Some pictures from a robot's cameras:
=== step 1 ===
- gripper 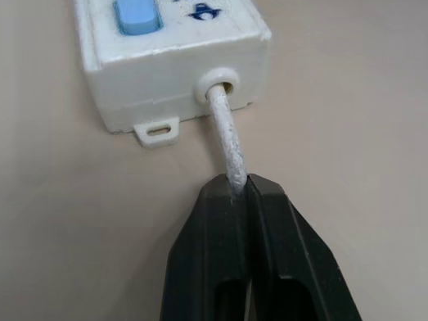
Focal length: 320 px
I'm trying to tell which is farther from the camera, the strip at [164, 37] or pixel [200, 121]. Pixel [200, 121]
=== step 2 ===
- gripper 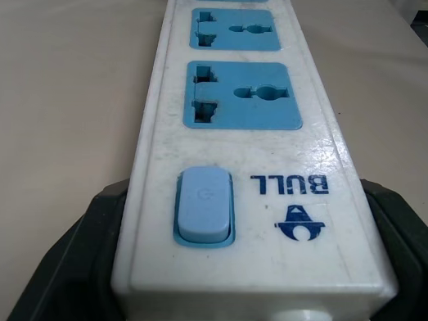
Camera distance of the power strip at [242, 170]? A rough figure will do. 8 cm
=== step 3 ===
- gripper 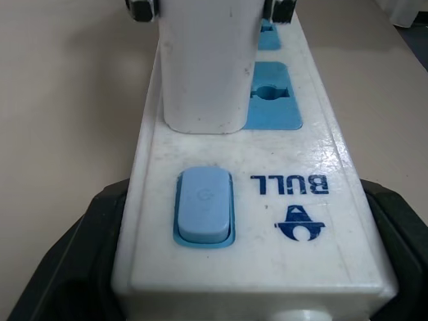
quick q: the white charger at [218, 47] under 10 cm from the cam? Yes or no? Yes
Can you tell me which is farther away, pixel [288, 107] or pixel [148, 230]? Pixel [288, 107]
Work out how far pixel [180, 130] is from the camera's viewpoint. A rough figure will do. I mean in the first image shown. 12 cm
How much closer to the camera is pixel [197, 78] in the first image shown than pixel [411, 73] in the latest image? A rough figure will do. 5 cm
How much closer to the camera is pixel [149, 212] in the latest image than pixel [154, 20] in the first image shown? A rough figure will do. 3 cm
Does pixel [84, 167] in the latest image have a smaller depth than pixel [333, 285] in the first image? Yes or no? No
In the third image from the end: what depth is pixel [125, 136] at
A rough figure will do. 12 cm
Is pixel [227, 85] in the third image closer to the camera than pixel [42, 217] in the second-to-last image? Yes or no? Yes
